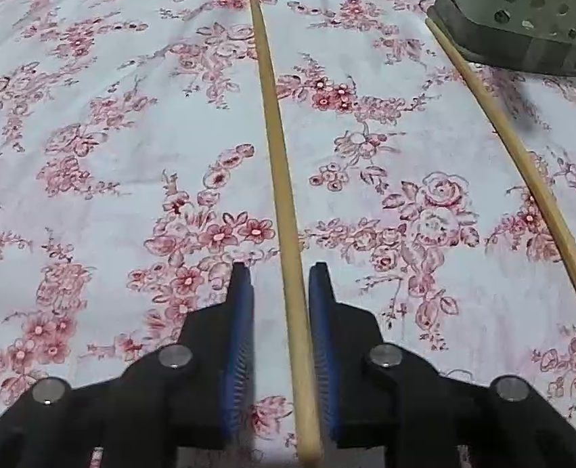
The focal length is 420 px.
Input: What's nearer the camera in this picture, the long wooden chopstick at column 278, row 169 or pixel column 47, row 70?
Options: the long wooden chopstick at column 278, row 169 | pixel column 47, row 70
Output: the long wooden chopstick at column 278, row 169
Input: I need to know if pixel column 37, row 121 is closer than 40 cm to the camera.
Options: No | Yes
Output: Yes
Input: Which is farther out, pixel column 340, row 425 or pixel column 412, row 85?
Options: pixel column 340, row 425 | pixel column 412, row 85
Output: pixel column 412, row 85
Input: Is the distance from the camera to pixel column 382, row 178 smaller than the distance from the camera to pixel column 220, row 420?
Options: No | Yes
Output: No
Input: Tell me the distance from the viewpoint to pixel column 60, row 303.
Options: 8.4 cm | 12.5 cm | 3.8 cm | 5.6 cm
Output: 12.5 cm
